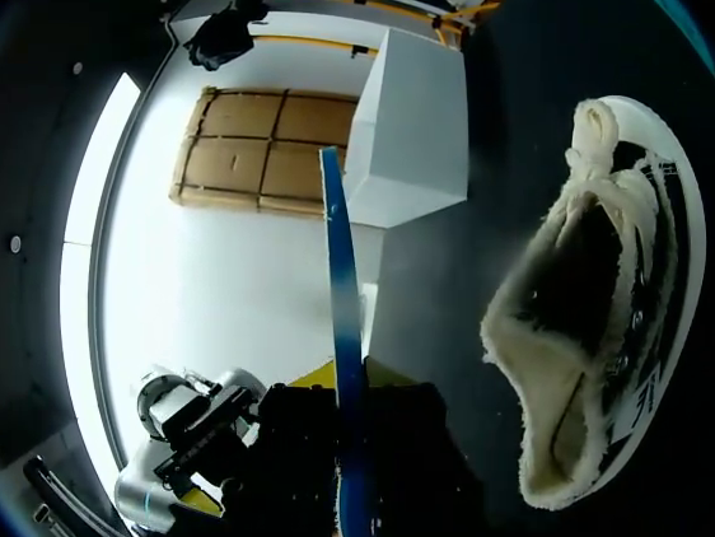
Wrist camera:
### Is the surface at column 257, row 318 more distant from the camera than 10 feet? Yes or no?
No.

### Is the surface at column 279, row 228 more distant from the camera than 2.6 feet? Yes or no?
Yes.

### Is the surface at column 241, row 362 more distant from the camera than 3 feet? Yes or no?
Yes.

### Is the surface at column 188, row 155 more distant from the camera than 6 feet? Yes or no?
No.

### Is the surface at column 257, row 330 more distant from the camera than 8.1 feet? Yes or no?
No.

### Is the surface at column 378, row 153 more distant from the camera than 1.4 feet? Yes or no?
No.

### From where this photo was taken, how far away is the surface at column 247, row 322?
4.9 feet.

### Between the surface at column 279, row 228 and the surface at column 257, row 318, what's the distance?
1.8 feet.

